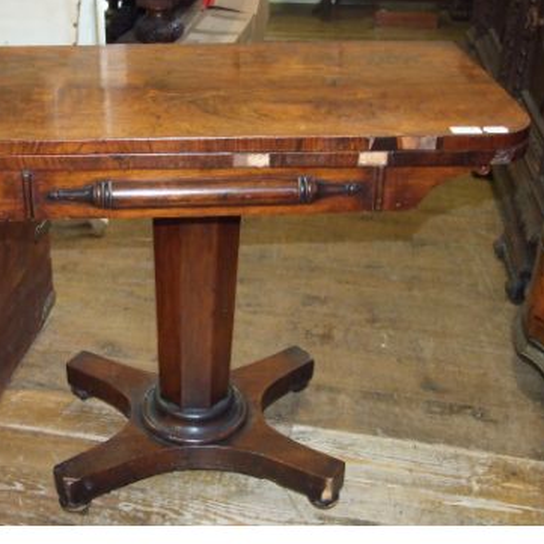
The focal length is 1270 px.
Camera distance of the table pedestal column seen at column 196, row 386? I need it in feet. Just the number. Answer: 7.1
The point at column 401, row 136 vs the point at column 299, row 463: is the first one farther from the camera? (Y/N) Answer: N
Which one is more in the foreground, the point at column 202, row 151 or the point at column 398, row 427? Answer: point at column 202, row 151
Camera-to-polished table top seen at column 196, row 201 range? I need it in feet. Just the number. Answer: 5.6
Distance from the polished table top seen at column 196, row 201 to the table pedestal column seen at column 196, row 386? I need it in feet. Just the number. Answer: 1.8
